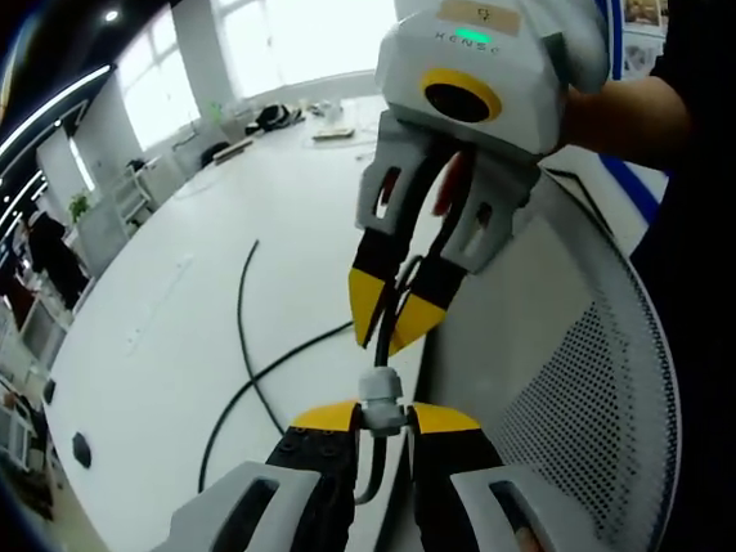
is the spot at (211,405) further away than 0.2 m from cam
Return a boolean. true
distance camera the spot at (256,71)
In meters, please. 1.82
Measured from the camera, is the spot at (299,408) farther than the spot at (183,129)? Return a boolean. false
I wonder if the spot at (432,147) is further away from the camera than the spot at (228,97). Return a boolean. false
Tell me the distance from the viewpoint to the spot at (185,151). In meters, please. 1.24
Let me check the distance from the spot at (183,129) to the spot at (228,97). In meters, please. 0.87
